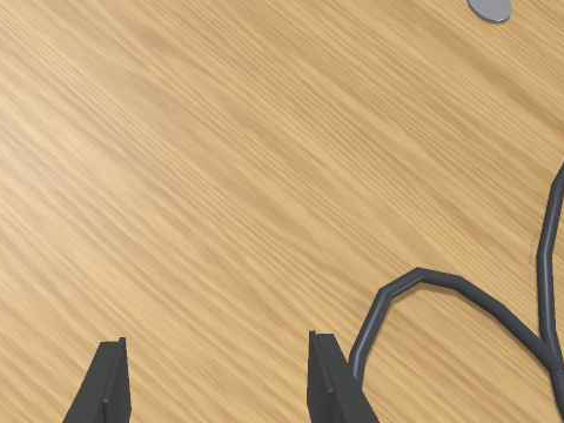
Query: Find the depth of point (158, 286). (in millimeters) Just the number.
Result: 182
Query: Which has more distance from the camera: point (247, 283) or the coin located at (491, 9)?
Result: coin located at (491, 9)
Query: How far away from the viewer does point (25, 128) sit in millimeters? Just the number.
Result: 191
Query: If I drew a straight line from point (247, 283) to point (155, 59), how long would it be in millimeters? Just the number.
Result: 93
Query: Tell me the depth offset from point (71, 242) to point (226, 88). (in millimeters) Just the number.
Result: 37
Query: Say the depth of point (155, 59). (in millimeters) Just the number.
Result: 215
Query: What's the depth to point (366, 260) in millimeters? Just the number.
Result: 204
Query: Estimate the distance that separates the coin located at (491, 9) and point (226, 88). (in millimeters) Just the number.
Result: 135
